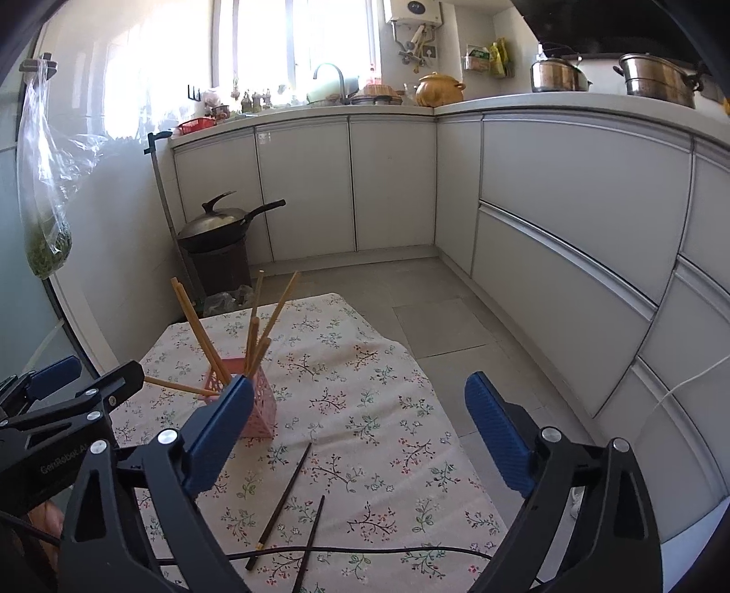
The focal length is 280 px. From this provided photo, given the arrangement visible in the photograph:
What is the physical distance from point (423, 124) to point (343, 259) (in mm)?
773

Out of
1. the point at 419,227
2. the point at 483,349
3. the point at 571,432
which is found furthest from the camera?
the point at 419,227

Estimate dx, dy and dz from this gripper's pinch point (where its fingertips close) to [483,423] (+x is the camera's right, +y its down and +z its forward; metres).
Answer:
(0.046, 0.010, -0.036)

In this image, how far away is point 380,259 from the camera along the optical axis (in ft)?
4.658

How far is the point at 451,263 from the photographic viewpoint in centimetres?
130.0

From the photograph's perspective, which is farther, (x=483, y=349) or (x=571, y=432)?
(x=483, y=349)

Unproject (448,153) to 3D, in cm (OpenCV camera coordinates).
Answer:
(38.3, -63.8, 105.1)

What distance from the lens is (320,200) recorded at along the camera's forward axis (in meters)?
1.204

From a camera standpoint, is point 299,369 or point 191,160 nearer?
point 299,369

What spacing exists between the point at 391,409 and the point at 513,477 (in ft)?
1.109

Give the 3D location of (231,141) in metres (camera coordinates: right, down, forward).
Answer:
(-0.559, -0.697, 0.983)

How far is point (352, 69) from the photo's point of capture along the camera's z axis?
4.306 ft

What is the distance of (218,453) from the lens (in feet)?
0.252

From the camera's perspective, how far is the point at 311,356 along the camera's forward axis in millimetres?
483

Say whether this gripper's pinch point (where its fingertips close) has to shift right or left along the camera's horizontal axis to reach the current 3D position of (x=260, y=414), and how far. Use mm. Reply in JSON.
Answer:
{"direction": "left", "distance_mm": 129}

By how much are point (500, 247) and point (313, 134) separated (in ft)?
2.890

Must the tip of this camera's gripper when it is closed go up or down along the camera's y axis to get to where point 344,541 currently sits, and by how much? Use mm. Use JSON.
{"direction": "down", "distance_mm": 231}

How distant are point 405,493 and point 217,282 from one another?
1.031m

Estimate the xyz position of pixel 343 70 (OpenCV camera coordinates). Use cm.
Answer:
(-9.4, -135.6, 122.9)

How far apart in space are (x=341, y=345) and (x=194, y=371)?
29.3 centimetres

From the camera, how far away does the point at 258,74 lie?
126.4 centimetres

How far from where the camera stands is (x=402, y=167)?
1.174 meters

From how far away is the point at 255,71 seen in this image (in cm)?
125.1

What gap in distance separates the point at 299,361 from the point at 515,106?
2.777 feet

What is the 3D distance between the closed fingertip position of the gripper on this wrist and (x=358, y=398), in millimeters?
306

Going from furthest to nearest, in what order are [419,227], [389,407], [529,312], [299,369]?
[419,227]
[529,312]
[299,369]
[389,407]

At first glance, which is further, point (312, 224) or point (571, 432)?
point (312, 224)
